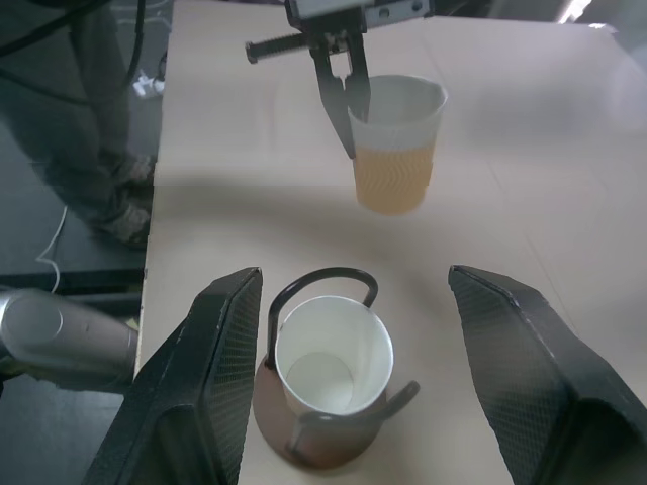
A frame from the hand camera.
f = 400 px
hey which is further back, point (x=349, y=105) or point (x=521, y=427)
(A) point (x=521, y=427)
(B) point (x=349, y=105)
B
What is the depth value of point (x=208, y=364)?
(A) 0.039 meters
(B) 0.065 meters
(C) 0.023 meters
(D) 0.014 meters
B
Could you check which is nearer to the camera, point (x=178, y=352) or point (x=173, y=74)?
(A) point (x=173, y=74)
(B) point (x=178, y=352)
B
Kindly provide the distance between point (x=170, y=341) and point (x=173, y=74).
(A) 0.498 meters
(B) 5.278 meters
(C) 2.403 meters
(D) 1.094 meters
A
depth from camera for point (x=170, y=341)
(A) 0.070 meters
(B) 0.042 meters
A
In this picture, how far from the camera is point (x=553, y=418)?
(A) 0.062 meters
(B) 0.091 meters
A
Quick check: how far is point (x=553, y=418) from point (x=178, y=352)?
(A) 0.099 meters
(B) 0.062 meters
B
